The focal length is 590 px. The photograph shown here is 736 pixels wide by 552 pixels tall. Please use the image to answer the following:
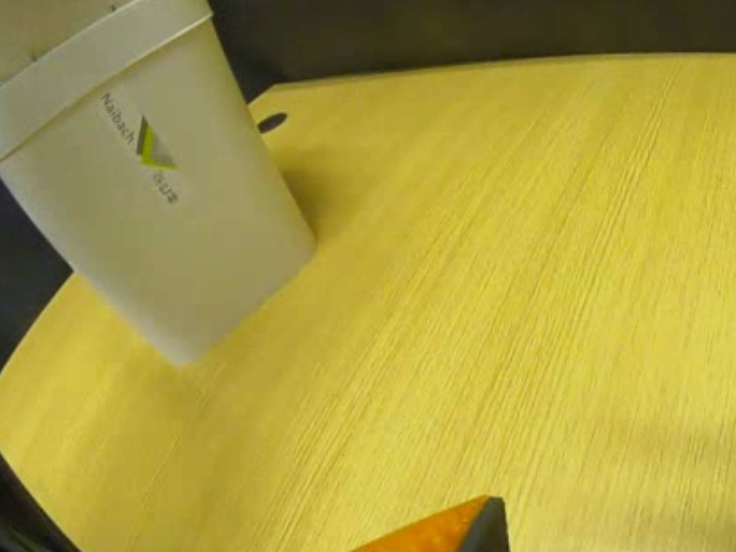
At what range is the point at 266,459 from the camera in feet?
1.24

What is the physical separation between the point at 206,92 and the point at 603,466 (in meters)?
0.38

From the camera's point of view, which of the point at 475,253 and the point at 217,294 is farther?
the point at 217,294

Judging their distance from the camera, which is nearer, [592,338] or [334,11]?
[592,338]

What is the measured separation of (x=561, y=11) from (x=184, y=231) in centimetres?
46.2

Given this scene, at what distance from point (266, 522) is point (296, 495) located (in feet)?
0.10

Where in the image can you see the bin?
[139, 197]

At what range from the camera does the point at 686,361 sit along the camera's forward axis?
0.909 feet

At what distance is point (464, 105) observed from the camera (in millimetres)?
611

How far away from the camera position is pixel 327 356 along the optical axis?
41.7 cm

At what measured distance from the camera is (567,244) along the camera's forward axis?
0.39 meters

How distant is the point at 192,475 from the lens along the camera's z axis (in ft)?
1.31

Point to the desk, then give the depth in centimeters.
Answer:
[644,305], 31.7 centimeters

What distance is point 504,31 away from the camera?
614 mm

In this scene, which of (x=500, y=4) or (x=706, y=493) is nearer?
(x=706, y=493)

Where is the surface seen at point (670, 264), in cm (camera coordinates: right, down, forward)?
(19.1, -0.8, 33.0)

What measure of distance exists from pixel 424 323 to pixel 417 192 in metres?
0.17

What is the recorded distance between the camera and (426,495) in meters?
0.30

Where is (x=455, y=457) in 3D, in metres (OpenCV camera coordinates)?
(0.042, 0.114, 0.309)
